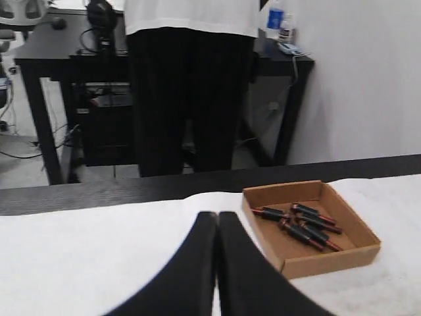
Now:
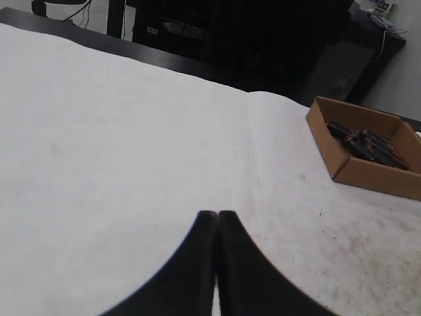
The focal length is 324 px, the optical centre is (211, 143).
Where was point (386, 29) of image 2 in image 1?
[294, 55]
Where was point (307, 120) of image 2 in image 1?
[243, 210]
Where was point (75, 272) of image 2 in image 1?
out of view
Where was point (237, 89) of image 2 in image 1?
[171, 201]
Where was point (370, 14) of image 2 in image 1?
[276, 42]
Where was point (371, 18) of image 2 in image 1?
[279, 46]
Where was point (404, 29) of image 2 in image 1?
[309, 51]
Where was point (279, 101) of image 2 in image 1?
[214, 199]
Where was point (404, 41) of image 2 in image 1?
[313, 61]
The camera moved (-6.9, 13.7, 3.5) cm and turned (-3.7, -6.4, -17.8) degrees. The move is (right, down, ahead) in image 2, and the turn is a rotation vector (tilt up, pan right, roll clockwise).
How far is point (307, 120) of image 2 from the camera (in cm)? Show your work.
In image 1: (243, 210)
Lens distortion: small
Corrected for the turn = (243, 210) rotated by (3.7, 6.4, 17.8) degrees = (260, 202)
Disparity in y = 202 - 120 = 82 px
Pixels from centre = 202 - 143 = 59 px
Depth = (focal length * move down - pixels from centre * move ahead) / disparity = (324 * 13.7 - 59 * 3.5) / 82 = (4438.8 - 206.5) / 82 = 4232.3 / 82 = 51.6 cm
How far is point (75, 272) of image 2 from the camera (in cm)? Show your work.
In image 1: out of view, so can't triangulate
Estimated depth ≈ 22.9 cm
